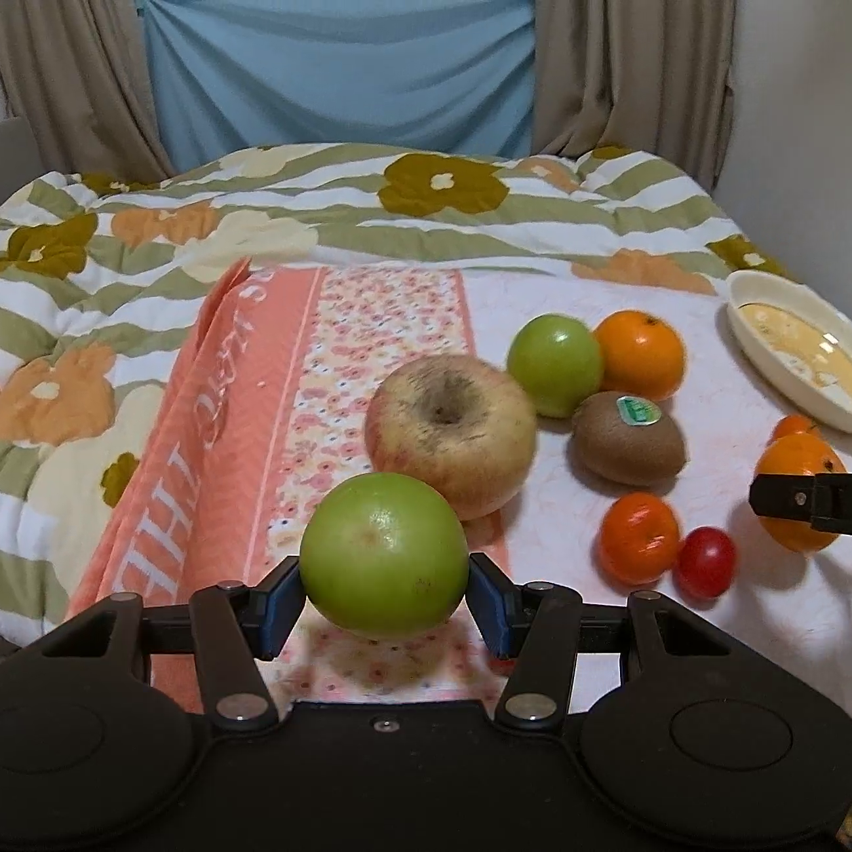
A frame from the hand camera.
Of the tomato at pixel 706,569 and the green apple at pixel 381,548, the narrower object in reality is the tomato.
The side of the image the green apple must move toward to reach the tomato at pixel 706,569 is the right.
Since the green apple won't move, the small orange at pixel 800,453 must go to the left in the image to meet it.
